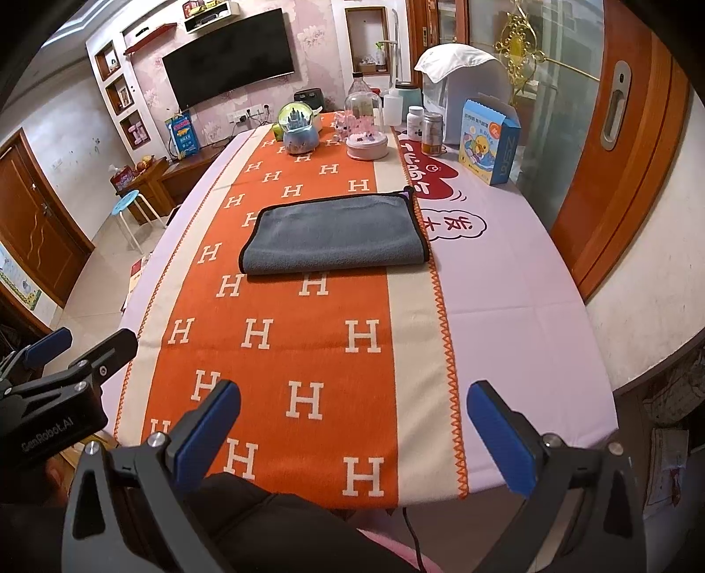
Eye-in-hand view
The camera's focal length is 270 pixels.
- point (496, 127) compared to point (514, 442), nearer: point (514, 442)
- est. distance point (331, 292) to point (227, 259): 9 inches
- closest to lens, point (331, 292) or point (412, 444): point (412, 444)
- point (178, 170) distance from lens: 71 inches
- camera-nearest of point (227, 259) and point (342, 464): point (342, 464)
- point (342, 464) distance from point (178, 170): 101 inches
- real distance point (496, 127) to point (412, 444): 22 inches
